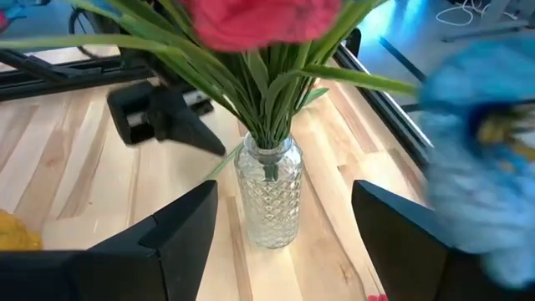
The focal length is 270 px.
Work out how far left or right the vase is from the claw.

It comes to 0.8 cm left.

Tell me the along-axis distance from the gripper's tips to the vase.

Something like 9.1 cm.

Please report the up or down distance, in the wrist camera image, between the gripper's pointing line and the vase.

Target offset 5.5 cm down.

